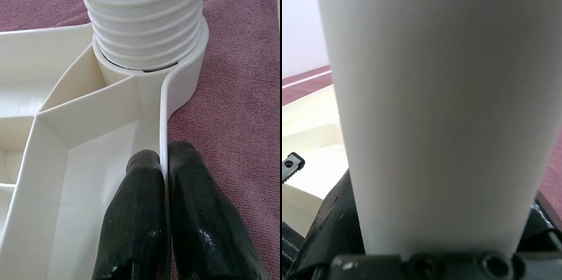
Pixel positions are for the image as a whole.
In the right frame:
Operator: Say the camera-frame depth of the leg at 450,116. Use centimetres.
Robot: 4.9 centimetres
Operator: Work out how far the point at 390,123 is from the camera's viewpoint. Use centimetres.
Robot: 5.2 centimetres
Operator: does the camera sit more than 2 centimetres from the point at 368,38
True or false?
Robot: True
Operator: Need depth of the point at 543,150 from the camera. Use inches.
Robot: 2.3 inches
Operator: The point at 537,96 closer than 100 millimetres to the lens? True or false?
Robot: True
